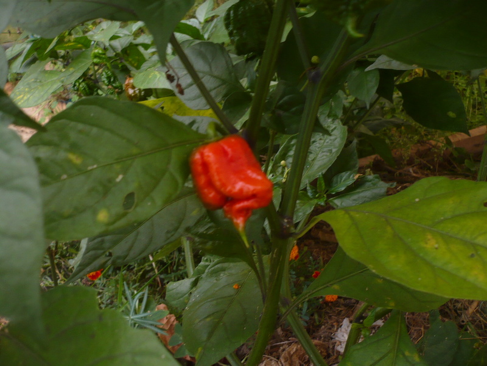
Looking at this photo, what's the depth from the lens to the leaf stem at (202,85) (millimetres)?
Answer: roughly 320 millimetres
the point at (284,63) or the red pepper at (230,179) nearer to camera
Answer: the red pepper at (230,179)
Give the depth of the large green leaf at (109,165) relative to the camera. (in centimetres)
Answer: roughly 27.0 centimetres
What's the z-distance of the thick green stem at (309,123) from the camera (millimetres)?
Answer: roughly 338 millimetres
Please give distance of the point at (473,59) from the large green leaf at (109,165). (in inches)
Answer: roughly 8.2 inches
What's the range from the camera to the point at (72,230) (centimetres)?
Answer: roughly 25.8 centimetres
